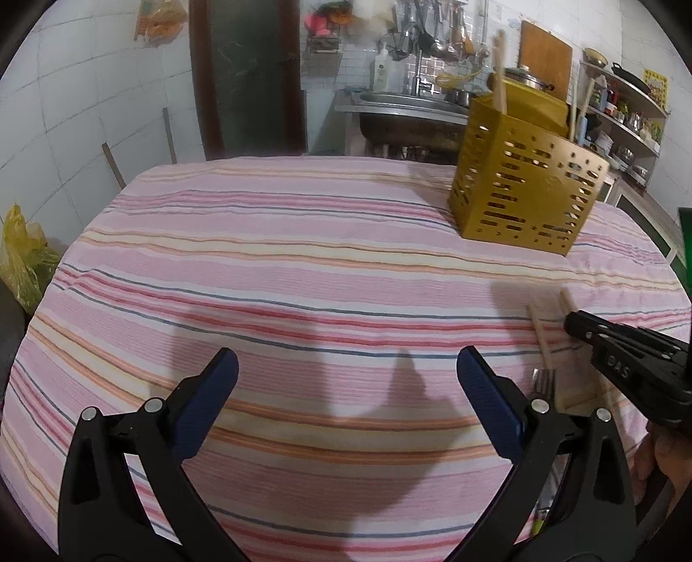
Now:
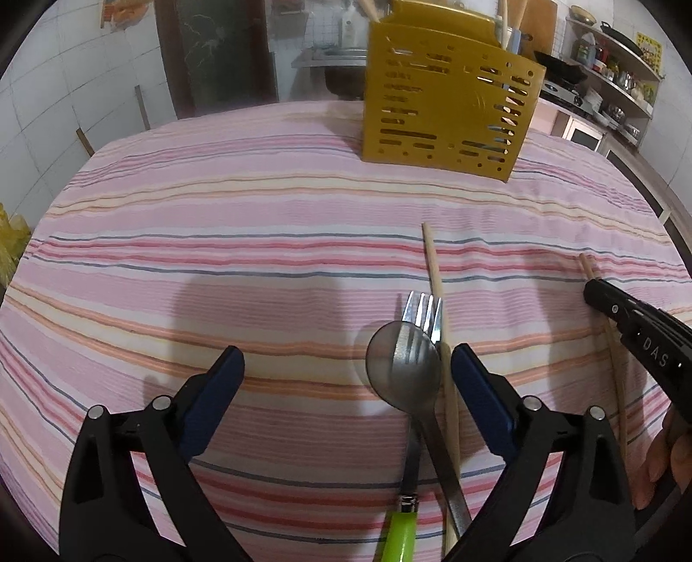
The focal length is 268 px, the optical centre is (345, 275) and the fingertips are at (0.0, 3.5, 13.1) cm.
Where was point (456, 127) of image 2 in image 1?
[540, 213]
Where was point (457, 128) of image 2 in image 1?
[541, 213]
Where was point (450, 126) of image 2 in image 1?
[536, 211]
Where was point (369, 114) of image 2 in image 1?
[478, 197]
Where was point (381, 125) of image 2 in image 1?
[486, 208]
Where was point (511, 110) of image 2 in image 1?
[581, 198]
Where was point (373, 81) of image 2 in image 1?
[489, 170]
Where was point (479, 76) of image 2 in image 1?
[566, 171]
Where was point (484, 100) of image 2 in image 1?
[564, 191]
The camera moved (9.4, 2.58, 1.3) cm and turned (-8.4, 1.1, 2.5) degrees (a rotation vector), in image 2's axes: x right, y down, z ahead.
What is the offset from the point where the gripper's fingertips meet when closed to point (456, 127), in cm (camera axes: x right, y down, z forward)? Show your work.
Same point in image 1: (540, 213)
Lens distortion: too large to triangulate
Depth by eye ≈ 19.1 cm
Right of the camera ≈ 9.5 cm
Down from the camera ≈ -12.7 cm
Offset = (right, down, depth) - fingertips = (9.5, -12.7, 19.1) - (0.0, 3.5, 13.1) = (9.5, -16.2, 6.0) cm
Between the fingers? no
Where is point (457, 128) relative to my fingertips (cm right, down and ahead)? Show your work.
Same point in image 1: (541, 213)
Lens distortion: too large to triangulate
Depth by eye ≈ 19.1 cm
Right of the camera ≈ 9.6 cm
Down from the camera ≈ -12.7 cm
Offset = (right, down, depth) - fingertips = (9.6, -12.7, 19.1) - (0.0, 3.5, 13.1) = (9.6, -16.2, 6.0) cm
Between the fingers? no
